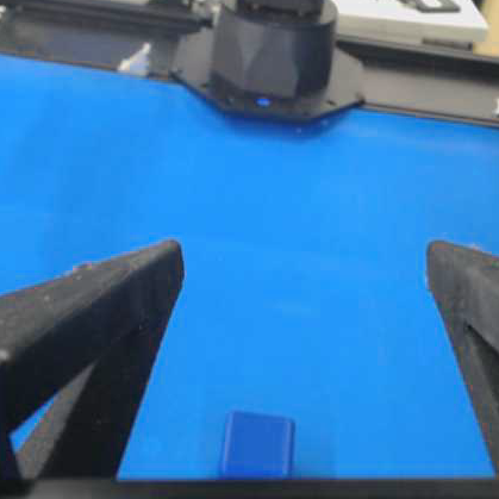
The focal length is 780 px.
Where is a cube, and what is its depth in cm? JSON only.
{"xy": [259, 443], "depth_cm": 42.0}
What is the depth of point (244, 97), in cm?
73.9
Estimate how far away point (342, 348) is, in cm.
53.1
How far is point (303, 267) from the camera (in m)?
0.590
